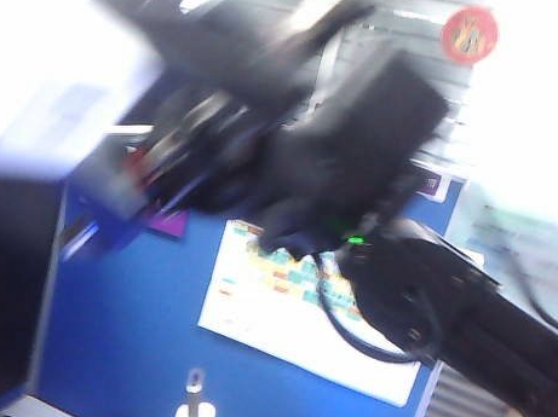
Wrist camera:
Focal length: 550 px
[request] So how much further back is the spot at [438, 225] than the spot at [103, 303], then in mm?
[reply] 1004
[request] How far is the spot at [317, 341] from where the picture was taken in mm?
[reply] 736
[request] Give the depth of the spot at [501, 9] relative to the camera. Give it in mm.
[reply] 1714
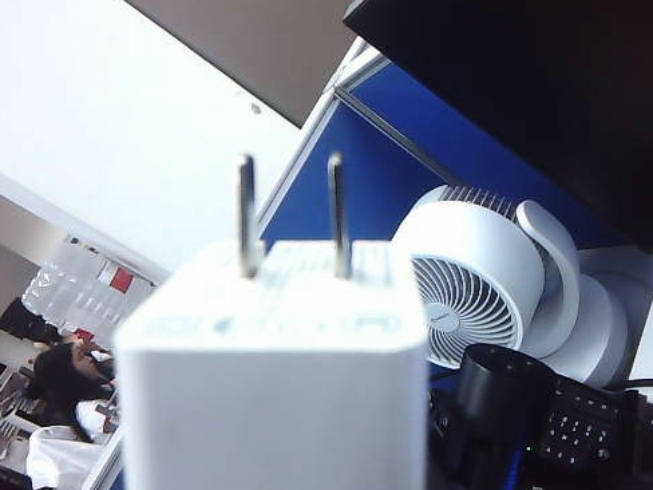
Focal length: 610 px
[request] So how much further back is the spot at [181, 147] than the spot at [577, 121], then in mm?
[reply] 1453
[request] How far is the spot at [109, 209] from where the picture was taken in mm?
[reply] 1812
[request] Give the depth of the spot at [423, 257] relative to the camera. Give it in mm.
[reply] 691
